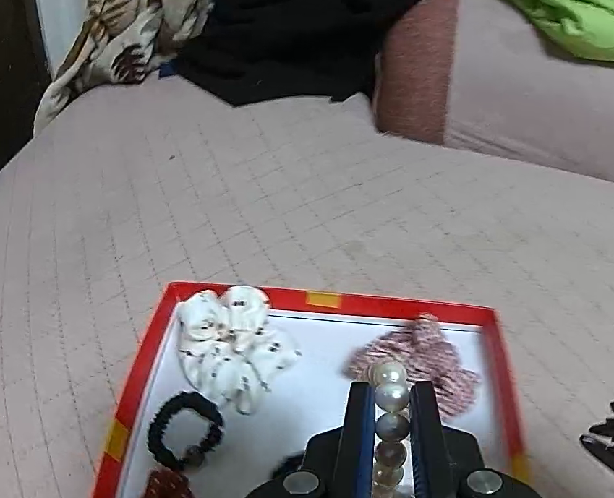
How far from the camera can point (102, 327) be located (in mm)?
356

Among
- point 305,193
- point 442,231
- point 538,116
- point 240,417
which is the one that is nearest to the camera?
point 240,417

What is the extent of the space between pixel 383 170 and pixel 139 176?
0.297 metres

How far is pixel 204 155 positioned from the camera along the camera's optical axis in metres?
0.533

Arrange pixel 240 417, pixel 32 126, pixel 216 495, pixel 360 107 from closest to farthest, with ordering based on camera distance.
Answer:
pixel 216 495 → pixel 240 417 → pixel 360 107 → pixel 32 126

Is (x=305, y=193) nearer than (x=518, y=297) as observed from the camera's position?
No

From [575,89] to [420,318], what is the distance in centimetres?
42.8

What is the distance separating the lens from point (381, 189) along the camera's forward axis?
1.617ft

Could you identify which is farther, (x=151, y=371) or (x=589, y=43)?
(x=589, y=43)

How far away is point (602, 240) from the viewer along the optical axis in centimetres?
42.3

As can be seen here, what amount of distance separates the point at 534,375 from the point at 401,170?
29.7 cm

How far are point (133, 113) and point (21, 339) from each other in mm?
395

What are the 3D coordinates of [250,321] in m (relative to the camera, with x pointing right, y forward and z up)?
(-0.040, 0.308, -0.050)

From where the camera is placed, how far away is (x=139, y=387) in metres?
0.293

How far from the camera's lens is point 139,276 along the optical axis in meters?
0.398

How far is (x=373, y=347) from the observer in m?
0.299

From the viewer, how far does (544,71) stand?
50.3cm

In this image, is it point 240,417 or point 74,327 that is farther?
point 74,327

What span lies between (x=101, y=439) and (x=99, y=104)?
56.4cm

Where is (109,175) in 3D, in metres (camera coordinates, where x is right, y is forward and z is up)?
(-0.253, 0.521, 0.093)

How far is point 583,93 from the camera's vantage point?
49.5 centimetres

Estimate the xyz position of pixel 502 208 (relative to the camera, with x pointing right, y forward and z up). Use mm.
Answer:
(218, 465, 48)

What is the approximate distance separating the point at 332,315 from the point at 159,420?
0.155m
